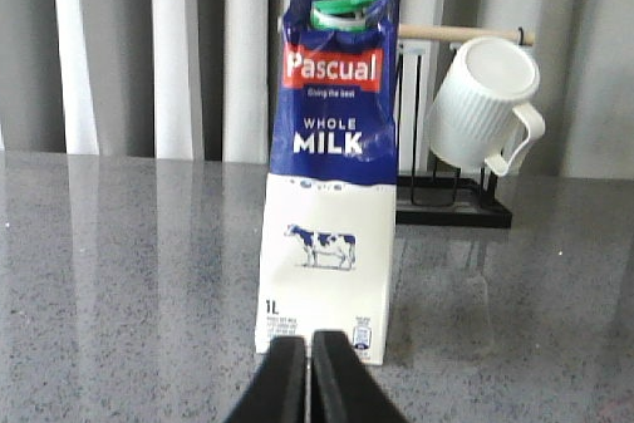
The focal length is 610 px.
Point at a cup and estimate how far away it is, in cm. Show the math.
Pixel: (478, 109)
Opposite edges: (464, 169), (520, 47)
Apparent size = sqrt((520 - 464)^2 + (169 - 47)^2) = 134 px
Physical size: about 12.1 cm
Distance = focal length * physical size / apparent size = 610 * 12.1 / 134 = 55.1 cm
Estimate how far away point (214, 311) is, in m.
0.403
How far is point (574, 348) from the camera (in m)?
0.388
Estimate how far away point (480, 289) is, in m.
0.463
